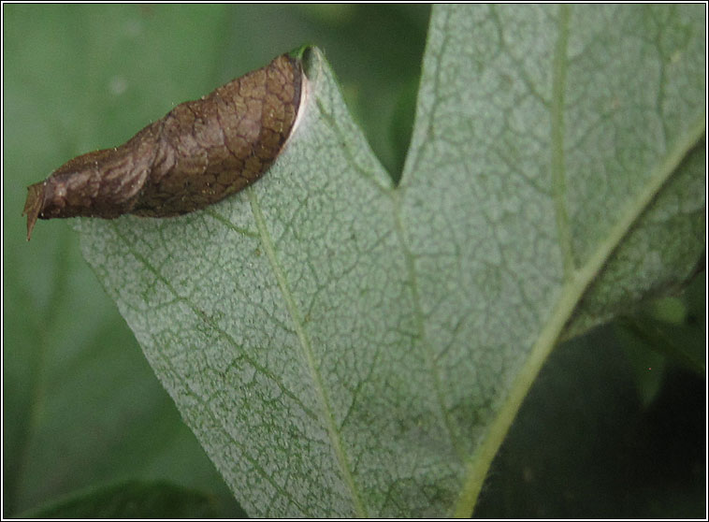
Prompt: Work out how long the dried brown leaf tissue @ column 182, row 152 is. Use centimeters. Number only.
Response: 1.1

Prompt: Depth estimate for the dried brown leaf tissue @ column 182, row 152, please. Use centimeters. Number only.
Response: 3.8

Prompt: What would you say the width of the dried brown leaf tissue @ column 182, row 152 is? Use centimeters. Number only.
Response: 0.4

